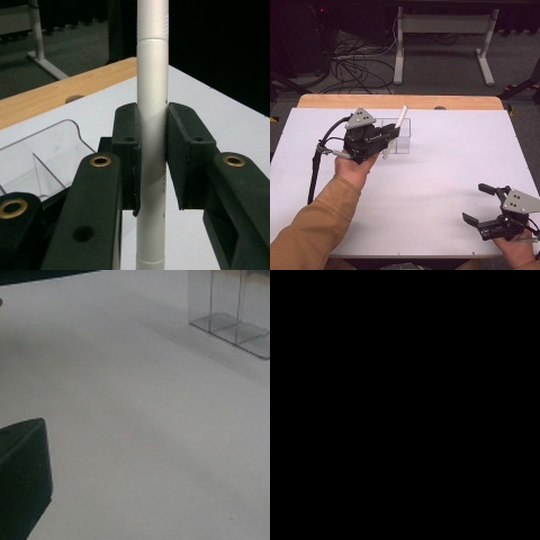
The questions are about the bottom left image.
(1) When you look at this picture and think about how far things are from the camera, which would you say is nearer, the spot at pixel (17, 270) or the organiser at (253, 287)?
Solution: The organiser at (253, 287)
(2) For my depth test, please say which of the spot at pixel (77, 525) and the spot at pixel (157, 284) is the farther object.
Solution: The spot at pixel (157, 284)
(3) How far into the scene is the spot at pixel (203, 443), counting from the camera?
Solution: Roughly 232 mm
